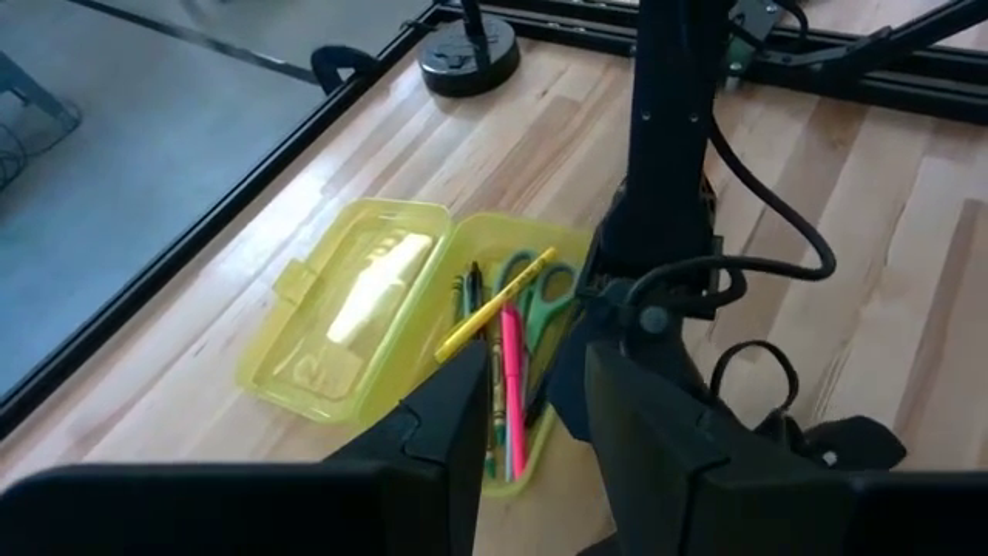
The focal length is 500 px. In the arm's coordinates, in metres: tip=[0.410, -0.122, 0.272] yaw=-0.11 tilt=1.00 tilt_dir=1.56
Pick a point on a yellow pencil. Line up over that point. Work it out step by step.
Yellow pencil: pixel (471, 325)
Spot straight below the gripper: below the picture
Offset right in the picture ~ -0.070 m
Offset up in the picture ~ 0.169 m
Picture right, in the arm's axes = (cos(yaw), sin(yaw)) = (cos(-0.11), sin(-0.11)) = (0.994, -0.110)
Picture up, in the arm's axes = (-sin(yaw), cos(yaw)) = (0.110, 0.994)
Move = offset right * picture right + offset up * picture up = -0.070 * (0.994, -0.110) + 0.169 * (0.110, 0.994) = (-0.051, 0.176) m
New position = tip + move = (0.410, -0.122) + (-0.051, 0.176) = (0.359, 0.054) m
Distance to move = sqrt((-0.051)**2 + 0.176**2) = 0.183 m
Lined up already (within 0.02 m)? 0.183 >= 0.02, so no
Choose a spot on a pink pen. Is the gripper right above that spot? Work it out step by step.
Pink pen: pixel (510, 386)
Spot straight below the gripper: below the picture
Offset right in the picture ~ -0.039 m
Offset up in the picture ~ 0.112 m
Picture right, in the arm's axes = (cos(yaw), sin(yaw)) = (cos(-0.11), sin(-0.11)) = (0.994, -0.110)
Picture up, in the arm's axes = (-sin(yaw), cos(yaw)) = (0.110, 0.994)
Move = offset right * picture right + offset up * picture up = -0.039 * (0.994, -0.110) + 0.112 * (0.110, 0.994) = (-0.026, 0.116) m
New position = tip + move = (0.410, -0.122) + (-0.026, 0.116) = (0.384, -0.006) m
Distance to move = sqrt((-0.026)**2 + 0.116**2) = 0.119 m
Lined up (within 0.02 m)? 0.119 >= 0.02, so no
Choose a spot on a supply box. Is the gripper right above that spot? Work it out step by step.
Supply box: pixel (311, 332)
Spot straight below the gripper: below the picture
Offset right in the picture ~ -0.226 m
Offset up in the picture ~ 0.187 m
Picture right, in the arm's axes = (cos(yaw), sin(yaw)) = (cos(-0.11), sin(-0.11)) = (0.994, -0.110)
Picture up, in the arm's axes = (-sin(yaw), cos(yaw)) = (0.110, 0.994)
Move = offset right * picture right + offset up * picture up = -0.226 * (0.994, -0.110) + 0.187 * (0.110, 0.994) = (-0.204, 0.211) m
New position = tip + move = (0.410, -0.122) + (-0.204, 0.211) = (0.206, 0.089) m
Distance to move = sqrt((-0.204)**2 + 0.211**2) = 0.293 m
Lined up (within 0.02 m)? 0.293 >= 0.02, so no
